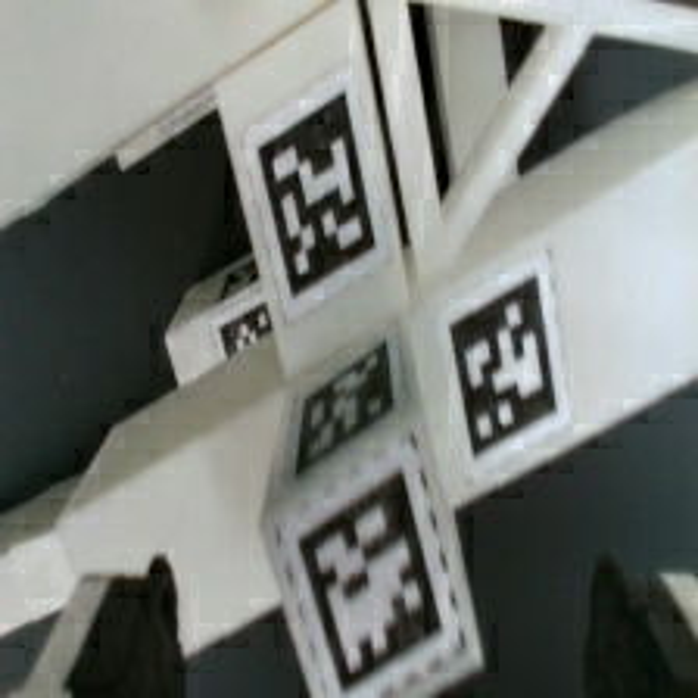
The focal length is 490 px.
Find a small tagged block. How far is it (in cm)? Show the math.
Location: (359, 528)
Endpoints: (272, 554), (446, 504)
Size in the image = √((446 − 272)² + (554 − 504)²) = 181 px
Real size ≈ 3.1 cm
Distance from the camera = focal length × real size ÷ size in the image = 490 × 3.1 ÷ 181 = 8.4 cm
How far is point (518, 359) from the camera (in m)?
0.117
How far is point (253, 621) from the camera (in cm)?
25.1
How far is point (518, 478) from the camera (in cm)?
22.6
